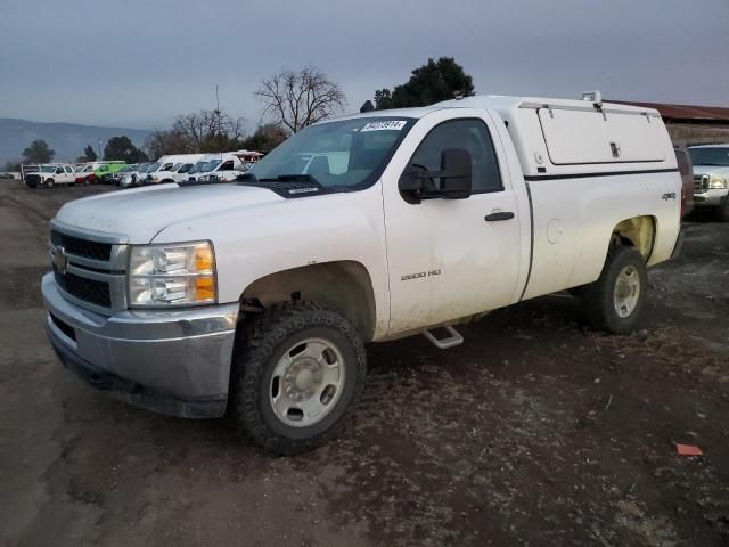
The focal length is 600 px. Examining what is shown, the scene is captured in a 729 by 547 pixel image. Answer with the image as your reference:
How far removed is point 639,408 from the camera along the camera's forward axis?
4.14m

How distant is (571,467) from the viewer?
3350 mm

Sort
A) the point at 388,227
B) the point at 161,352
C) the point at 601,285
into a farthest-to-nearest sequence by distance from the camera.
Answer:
the point at 601,285 > the point at 388,227 > the point at 161,352

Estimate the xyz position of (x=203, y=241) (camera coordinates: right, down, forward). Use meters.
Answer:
(-0.80, -0.16, 2.97)

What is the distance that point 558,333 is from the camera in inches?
229

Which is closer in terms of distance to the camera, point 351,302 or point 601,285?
point 351,302

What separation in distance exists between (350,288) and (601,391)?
210cm

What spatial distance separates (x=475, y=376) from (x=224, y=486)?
2242 millimetres

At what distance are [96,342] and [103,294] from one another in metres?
0.25

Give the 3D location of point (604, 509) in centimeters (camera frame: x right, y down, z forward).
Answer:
(119, 118, 297)

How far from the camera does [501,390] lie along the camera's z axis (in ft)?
14.5

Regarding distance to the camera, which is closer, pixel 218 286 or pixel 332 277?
pixel 218 286

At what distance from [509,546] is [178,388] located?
1769 mm

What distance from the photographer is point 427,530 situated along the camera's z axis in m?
2.80

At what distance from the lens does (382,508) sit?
117 inches

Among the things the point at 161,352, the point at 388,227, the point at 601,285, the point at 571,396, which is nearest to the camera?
the point at 161,352

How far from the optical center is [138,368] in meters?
3.03

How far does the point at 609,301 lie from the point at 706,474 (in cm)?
237

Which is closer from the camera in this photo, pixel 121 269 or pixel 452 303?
pixel 121 269

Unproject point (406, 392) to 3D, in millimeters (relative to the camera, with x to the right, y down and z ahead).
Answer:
(305, 872, 4367)

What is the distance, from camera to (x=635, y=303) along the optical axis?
5828mm

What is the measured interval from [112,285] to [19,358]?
2.68 metres

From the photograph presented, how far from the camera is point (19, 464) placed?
11.1ft
